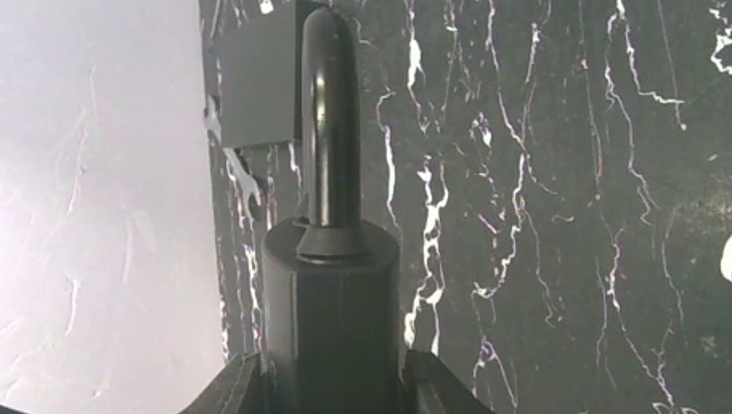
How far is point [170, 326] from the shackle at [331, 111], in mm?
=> 688 millimeters
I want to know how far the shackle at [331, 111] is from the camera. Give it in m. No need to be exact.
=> 0.12 meters
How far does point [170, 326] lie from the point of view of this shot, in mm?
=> 757 millimeters
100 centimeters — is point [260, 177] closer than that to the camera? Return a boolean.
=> true
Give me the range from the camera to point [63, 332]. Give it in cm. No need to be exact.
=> 70 centimeters
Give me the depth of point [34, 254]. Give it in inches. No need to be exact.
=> 28 inches
